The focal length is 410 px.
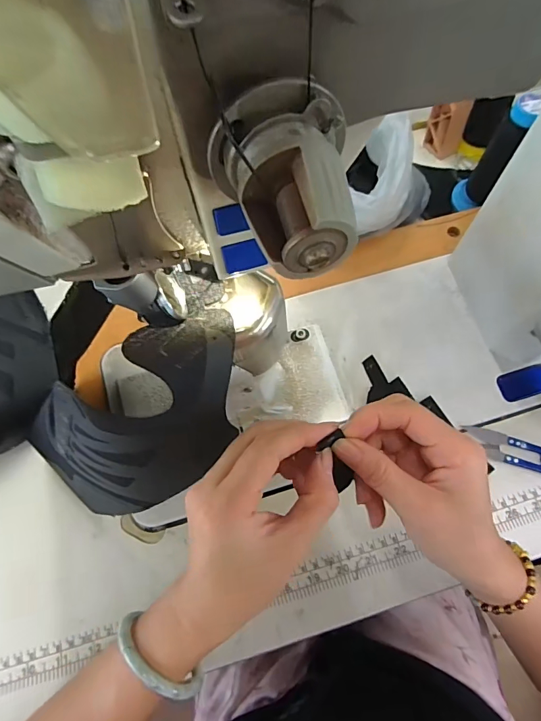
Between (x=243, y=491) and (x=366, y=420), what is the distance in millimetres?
76

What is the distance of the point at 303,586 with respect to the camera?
0.32m

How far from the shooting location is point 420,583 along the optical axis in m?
0.31

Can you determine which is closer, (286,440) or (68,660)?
(286,440)

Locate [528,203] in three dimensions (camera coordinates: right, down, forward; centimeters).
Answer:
(19.2, -11.5, 30.8)

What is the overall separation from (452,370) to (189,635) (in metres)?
0.32

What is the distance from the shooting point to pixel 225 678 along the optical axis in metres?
0.44

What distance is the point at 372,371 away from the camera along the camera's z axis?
393 mm

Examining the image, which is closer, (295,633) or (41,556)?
(295,633)

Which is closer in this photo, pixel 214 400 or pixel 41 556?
pixel 214 400

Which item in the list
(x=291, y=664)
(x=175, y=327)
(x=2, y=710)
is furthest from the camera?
(x=291, y=664)

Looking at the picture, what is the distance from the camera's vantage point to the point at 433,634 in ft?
1.45

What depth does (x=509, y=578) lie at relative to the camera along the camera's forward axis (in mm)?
224

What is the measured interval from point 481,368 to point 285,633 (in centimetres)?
30.0

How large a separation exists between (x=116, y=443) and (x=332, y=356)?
232 millimetres

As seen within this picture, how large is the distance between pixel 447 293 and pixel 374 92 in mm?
369

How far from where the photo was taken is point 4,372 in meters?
0.40

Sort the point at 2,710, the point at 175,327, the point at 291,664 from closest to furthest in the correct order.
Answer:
the point at 175,327 < the point at 2,710 < the point at 291,664

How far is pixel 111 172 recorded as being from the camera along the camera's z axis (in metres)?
0.09

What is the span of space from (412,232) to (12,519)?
0.49 meters

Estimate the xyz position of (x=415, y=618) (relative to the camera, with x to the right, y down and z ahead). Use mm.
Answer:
(175, 309, 458)

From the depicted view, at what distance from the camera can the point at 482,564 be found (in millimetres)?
216

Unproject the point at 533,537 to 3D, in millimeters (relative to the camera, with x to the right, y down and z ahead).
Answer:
(222, 149, 322)
